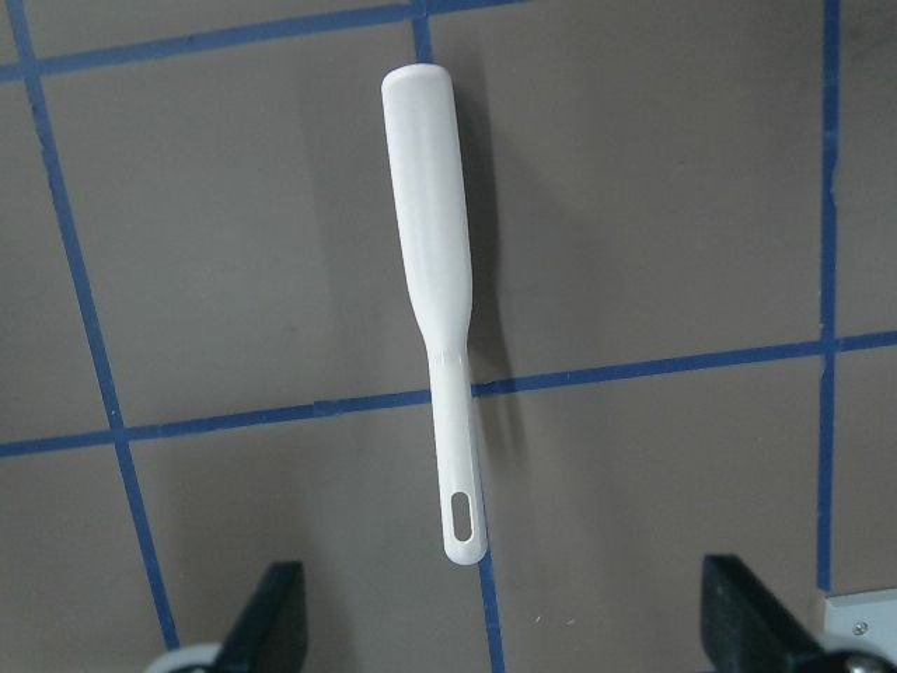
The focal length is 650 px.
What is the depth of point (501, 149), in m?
0.404
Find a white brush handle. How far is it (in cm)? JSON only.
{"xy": [418, 98], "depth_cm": 34.2}
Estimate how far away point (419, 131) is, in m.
0.347
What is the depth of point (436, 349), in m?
0.375
